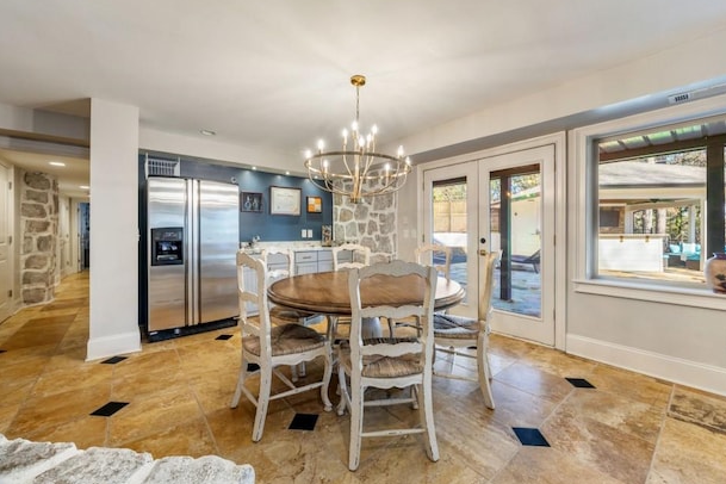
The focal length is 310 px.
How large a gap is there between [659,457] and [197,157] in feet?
15.4

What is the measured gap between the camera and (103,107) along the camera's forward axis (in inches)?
108

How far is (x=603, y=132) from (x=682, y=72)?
67 centimetres

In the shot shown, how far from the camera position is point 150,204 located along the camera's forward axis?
3.22 meters

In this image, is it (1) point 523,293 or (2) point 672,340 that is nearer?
(2) point 672,340

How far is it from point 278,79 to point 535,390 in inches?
117

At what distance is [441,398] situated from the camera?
2.13 m

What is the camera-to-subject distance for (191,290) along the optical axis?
344 centimetres

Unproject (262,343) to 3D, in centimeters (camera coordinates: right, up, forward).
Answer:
(-56, -57, 174)

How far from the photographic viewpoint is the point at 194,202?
3454 mm

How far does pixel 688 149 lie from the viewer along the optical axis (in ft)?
8.11

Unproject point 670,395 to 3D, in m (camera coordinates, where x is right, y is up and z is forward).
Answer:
(2.10, -1.04, 2.16)

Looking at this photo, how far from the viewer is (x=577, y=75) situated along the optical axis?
241 centimetres

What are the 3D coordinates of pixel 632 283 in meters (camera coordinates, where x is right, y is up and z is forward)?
(2.28, -0.35, 2.66)

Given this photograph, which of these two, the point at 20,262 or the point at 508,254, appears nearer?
the point at 508,254

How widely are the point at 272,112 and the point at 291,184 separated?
1852mm

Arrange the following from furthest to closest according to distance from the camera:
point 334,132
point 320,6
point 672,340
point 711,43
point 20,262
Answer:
1. point 20,262
2. point 334,132
3. point 672,340
4. point 711,43
5. point 320,6

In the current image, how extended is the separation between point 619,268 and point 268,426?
3121mm

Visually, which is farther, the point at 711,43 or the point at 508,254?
the point at 508,254

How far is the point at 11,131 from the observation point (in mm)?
2885

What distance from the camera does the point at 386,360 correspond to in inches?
66.1

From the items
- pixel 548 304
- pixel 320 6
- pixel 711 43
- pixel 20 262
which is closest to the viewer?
pixel 320 6

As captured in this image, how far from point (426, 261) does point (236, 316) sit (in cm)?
246
